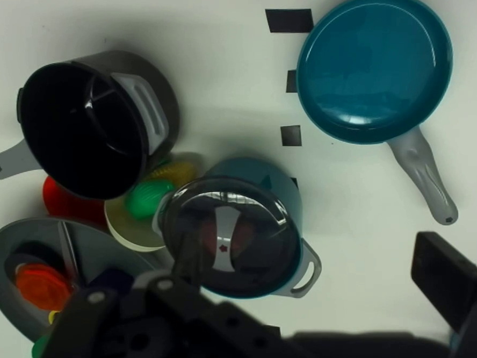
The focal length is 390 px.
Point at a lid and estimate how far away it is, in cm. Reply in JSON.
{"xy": [225, 223], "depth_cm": 30.9}
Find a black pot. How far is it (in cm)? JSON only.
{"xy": [96, 100], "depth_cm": 37.7}
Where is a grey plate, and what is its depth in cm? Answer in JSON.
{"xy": [101, 253], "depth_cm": 45.4}
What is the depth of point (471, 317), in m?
0.093
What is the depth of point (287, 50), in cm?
33.3
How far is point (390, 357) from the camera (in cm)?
8.9
